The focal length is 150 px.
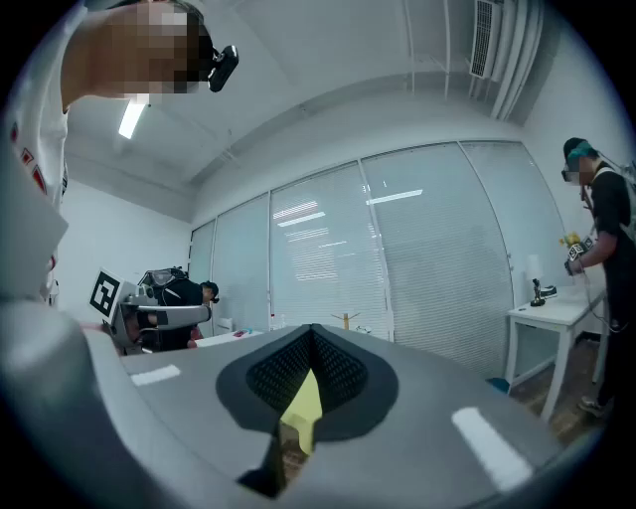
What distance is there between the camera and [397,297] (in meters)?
1.018

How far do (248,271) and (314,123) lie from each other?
212.6 cm

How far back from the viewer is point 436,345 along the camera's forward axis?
82.2 centimetres

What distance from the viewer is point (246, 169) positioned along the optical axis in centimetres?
205.6

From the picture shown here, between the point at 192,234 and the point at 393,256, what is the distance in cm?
337.9

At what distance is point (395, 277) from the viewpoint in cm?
105.4

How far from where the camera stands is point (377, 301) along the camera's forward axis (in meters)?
1.080

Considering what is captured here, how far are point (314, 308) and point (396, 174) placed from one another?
140.6 cm

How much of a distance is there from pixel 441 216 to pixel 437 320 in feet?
2.617

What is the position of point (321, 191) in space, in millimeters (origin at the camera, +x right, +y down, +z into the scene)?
(43, -614, 1464)

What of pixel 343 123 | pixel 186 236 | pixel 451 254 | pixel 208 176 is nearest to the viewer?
pixel 451 254

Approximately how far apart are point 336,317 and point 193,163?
11.035ft

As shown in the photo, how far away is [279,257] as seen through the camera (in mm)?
1488

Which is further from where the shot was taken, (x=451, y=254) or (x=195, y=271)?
(x=195, y=271)

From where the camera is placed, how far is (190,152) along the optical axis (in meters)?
1.858

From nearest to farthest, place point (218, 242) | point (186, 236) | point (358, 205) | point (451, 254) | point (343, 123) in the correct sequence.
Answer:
point (451, 254) < point (358, 205) < point (343, 123) < point (218, 242) < point (186, 236)

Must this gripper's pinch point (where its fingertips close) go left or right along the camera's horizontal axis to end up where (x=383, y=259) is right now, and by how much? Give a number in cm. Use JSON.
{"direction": "right", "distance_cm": 51.5}

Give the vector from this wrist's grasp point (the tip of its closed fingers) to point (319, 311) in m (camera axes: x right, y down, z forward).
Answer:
(0.027, 0.462, 1.129)

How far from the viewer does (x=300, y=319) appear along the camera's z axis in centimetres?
128.3

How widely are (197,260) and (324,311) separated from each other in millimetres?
2358

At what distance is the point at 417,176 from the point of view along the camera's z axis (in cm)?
109.5

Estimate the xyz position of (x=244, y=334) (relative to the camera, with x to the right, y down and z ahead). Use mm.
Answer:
(-583, 670, 1055)

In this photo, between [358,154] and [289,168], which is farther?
[289,168]

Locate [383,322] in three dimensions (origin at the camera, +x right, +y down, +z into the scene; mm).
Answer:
(503, 542, 1030)

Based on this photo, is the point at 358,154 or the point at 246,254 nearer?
the point at 358,154

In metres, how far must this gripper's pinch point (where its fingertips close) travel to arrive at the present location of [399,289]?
1.134

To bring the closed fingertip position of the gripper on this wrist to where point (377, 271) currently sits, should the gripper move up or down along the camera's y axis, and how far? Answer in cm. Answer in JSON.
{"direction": "down", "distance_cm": 10.6}
